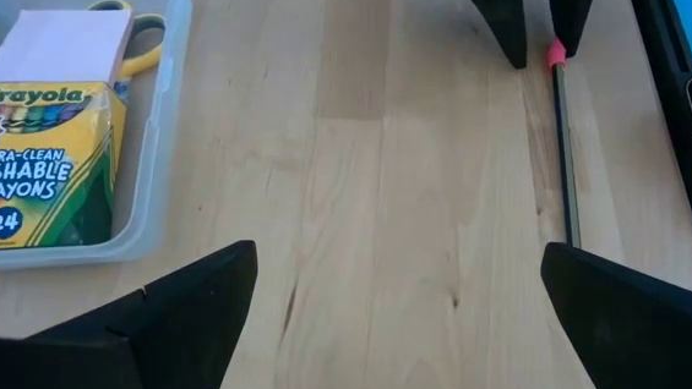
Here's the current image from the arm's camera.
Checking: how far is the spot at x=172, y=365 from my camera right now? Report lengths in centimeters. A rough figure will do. 7 cm.
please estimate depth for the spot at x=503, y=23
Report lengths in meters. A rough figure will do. 0.25 m.
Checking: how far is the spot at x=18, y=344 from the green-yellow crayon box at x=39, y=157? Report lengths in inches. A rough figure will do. 8 in.
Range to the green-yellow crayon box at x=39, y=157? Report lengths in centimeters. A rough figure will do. 21 cm.
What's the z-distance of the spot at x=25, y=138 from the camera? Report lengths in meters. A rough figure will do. 0.22 m.
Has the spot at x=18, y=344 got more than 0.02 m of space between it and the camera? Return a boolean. True
